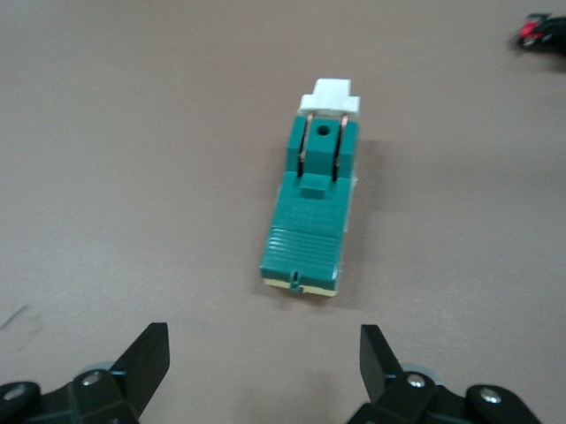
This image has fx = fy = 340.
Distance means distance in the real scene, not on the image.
The direct distance between pixel x=150, y=349 and pixel x=454, y=282 works out to 0.171 m.
Pixel x=150, y=349 has a depth from the camera of 0.132 m.
Along the camera's viewing axis, pixel x=335, y=174 is 0.217 m out.
The camera sees pixel x=420, y=403 at a depth of 0.095 m.
Looking through the camera, pixel x=317, y=149 is about 0.207 m away.
The depth of pixel x=305, y=263 is 0.190 m.
